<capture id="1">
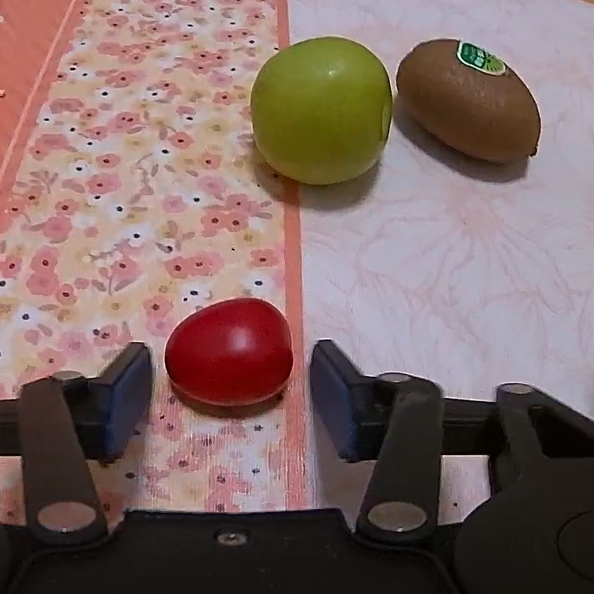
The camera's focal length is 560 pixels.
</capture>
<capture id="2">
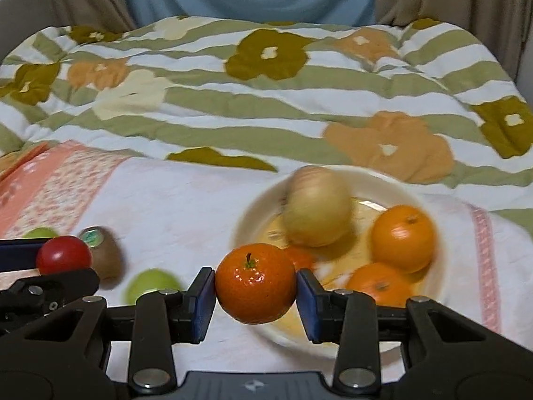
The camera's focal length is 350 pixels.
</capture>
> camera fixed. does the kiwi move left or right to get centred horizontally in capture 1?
left
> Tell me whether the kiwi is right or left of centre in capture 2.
left
